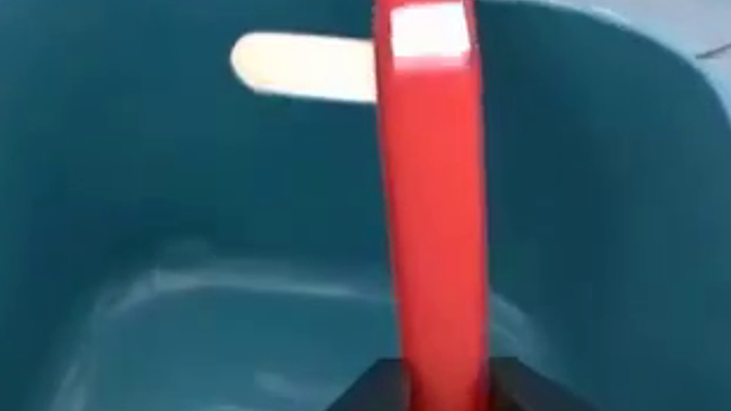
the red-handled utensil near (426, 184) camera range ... 9.2cm.
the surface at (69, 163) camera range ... 16.9cm.
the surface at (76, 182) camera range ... 17.3cm.
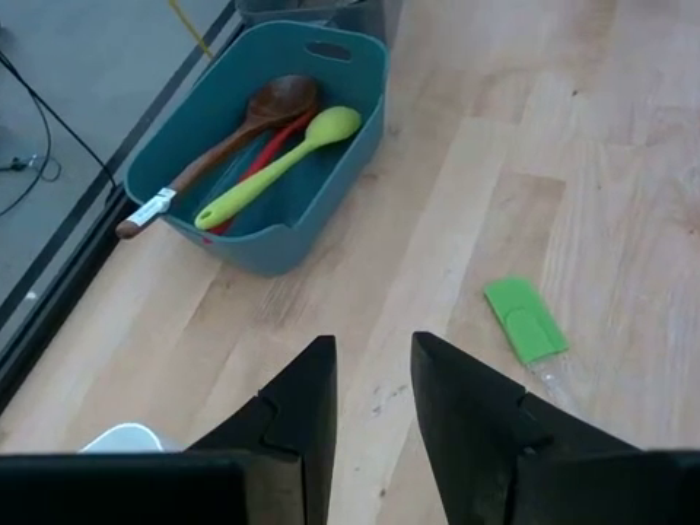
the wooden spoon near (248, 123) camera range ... 39.3cm.
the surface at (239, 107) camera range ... 42.3cm.
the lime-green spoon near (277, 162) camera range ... 35.7cm.
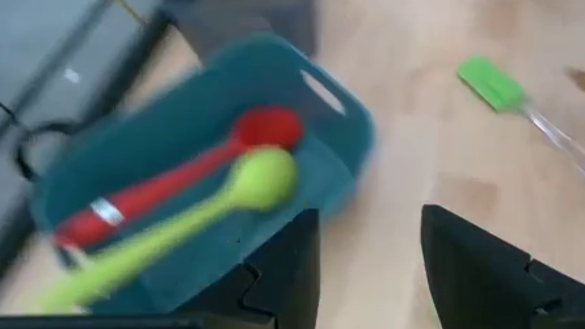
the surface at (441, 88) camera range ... 37.1cm.
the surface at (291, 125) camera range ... 35.6cm.
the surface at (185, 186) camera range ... 35.5cm.
